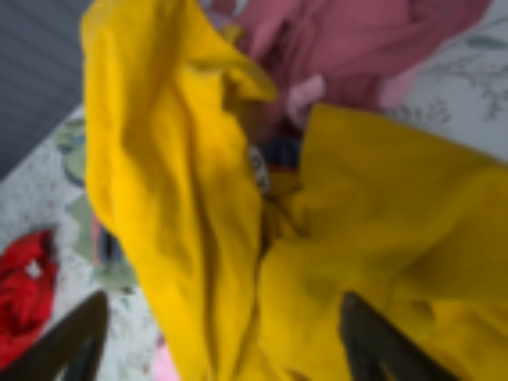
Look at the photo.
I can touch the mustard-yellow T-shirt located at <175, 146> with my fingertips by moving 3.0cm to the left, 3.2cm up and 7.6cm forward.
